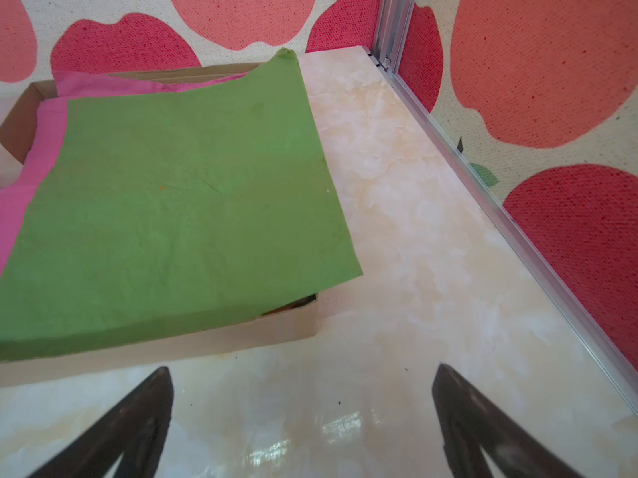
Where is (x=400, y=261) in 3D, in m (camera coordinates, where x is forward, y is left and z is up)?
(0.200, -0.059, -0.015)

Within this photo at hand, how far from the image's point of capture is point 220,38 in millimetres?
341

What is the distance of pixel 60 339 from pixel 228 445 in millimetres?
96

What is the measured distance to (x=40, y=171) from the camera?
176 mm

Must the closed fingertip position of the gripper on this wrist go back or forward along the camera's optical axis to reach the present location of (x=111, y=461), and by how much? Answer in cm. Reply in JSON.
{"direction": "back", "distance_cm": 2.7}

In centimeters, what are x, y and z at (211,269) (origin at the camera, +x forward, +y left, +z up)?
(14.2, 5.9, -1.5)

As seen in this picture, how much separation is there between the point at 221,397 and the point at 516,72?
33.8cm

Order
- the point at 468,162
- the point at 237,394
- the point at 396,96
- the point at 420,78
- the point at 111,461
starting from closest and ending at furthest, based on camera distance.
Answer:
the point at 111,461 < the point at 237,394 < the point at 396,96 < the point at 468,162 < the point at 420,78

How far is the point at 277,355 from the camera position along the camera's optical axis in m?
0.165

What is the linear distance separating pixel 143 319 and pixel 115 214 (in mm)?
71

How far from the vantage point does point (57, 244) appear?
14.5 centimetres

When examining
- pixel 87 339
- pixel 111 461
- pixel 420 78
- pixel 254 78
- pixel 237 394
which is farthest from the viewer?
pixel 420 78

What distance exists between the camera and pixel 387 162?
0.249 m

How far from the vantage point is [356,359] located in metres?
0.167

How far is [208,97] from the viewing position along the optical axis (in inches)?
8.55

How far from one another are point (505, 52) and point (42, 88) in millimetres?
406

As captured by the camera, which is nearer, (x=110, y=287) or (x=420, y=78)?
(x=110, y=287)

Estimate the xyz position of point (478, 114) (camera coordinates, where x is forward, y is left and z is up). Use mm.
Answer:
(297, -172, 128)

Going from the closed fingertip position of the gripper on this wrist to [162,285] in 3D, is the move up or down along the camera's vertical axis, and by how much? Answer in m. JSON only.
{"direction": "up", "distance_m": 0.024}

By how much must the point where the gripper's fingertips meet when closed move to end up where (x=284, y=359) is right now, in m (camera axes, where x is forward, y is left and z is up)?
(0.068, 0.014, -0.022)

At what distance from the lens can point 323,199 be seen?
0.147m

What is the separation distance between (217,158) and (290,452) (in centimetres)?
17.4

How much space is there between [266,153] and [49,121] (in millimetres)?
184

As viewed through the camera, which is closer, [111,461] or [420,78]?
[111,461]

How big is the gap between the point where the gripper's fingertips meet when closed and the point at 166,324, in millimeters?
74

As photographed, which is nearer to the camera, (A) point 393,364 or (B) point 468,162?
(A) point 393,364

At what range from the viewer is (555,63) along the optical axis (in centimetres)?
21.7
